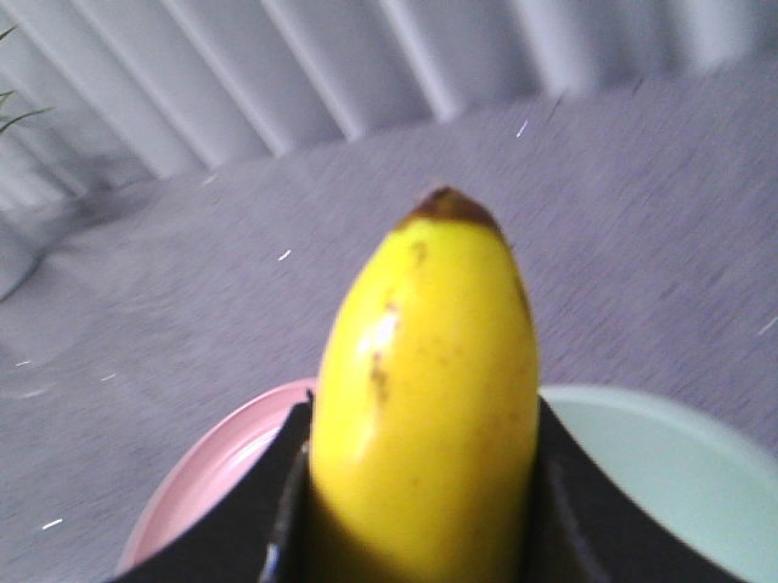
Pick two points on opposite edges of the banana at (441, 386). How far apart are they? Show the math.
Physical size ≈ 3.1 cm
Endpoints: (320, 382), (536, 390)
Size in the image = sqrt((536 - 320)^2 + (390 - 382)^2) = 216 px
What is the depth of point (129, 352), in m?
0.656
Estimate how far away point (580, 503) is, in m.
0.073
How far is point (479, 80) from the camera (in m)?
0.605
